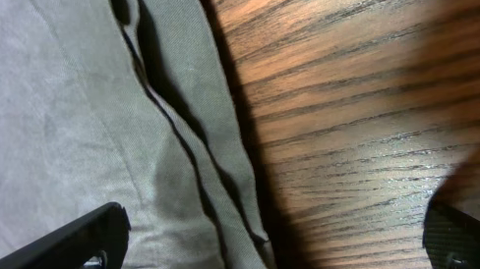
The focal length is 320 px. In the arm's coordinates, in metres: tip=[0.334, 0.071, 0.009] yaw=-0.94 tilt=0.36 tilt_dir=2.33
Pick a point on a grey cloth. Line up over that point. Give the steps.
Grey cloth: at (100, 124)
Going straight down, the gripper lands at: (296, 178)
Gap right in the image ≈ -0.084 m
Gap up in the image ≈ 0.007 m
Image right, in the arm's axes = (cos(yaw), sin(yaw)) = (cos(-0.94), sin(-0.94)) = (0.590, -0.808)
Image up, in the arm's axes = (-sin(yaw), cos(yaw)) = (0.808, 0.590)
Move = gap right × image right + gap up × image up = -0.084 × (0.590, -0.808) + 0.007 × (0.808, 0.590) = (-0.044, 0.072) m
New position = tip + move = (0.334, 0.071) + (-0.044, 0.072) = (0.290, 0.143) m
Distance to move = √((-0.044)² + 0.072²) = 0.084 m
Lined up already (within 0.02 m)? 0.084 ≥ 0.02, so no
